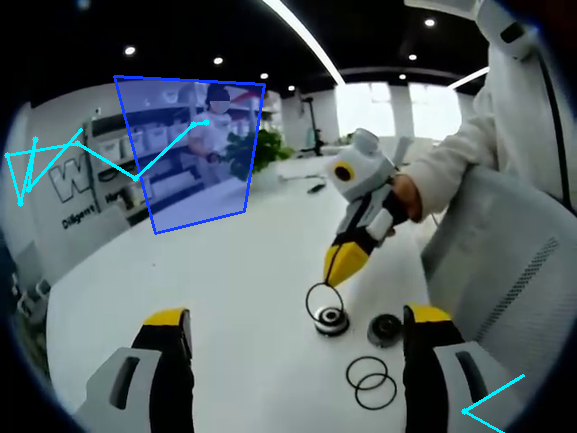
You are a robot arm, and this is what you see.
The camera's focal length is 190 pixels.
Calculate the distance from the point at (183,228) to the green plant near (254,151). 0.45m.
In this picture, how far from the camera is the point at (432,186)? 0.22m.
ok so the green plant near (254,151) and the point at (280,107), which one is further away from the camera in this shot The point at (280,107).
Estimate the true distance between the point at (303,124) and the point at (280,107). 0.70m.
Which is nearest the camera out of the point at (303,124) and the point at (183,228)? The point at (183,228).
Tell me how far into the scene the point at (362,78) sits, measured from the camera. 3.57m.
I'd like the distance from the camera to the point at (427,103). 3.16m.
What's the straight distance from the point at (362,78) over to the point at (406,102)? 1.23m.
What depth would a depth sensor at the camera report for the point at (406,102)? 3.42m.
